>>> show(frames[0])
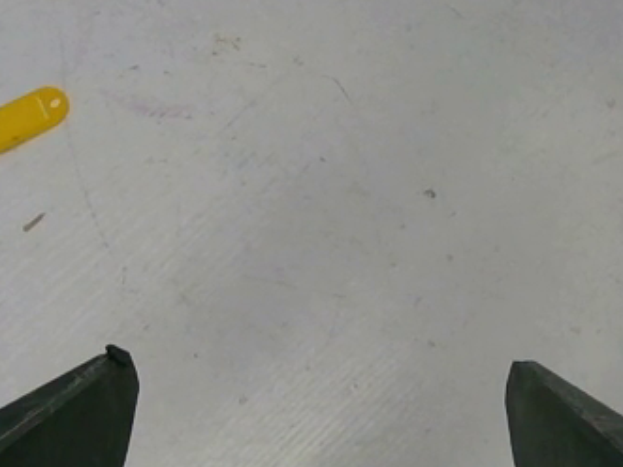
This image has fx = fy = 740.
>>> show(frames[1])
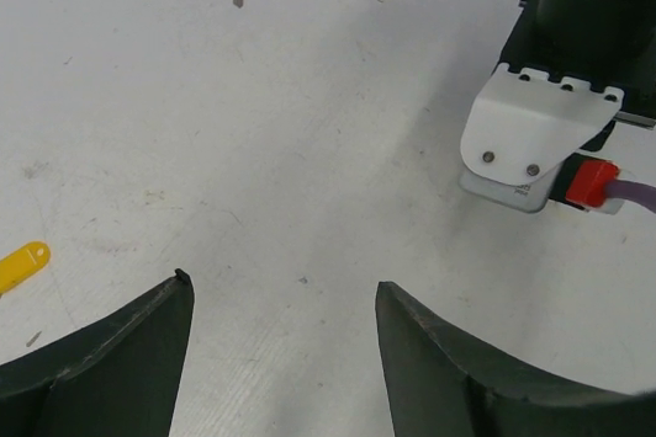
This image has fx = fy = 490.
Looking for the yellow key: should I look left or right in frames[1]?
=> left
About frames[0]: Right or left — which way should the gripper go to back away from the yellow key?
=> right
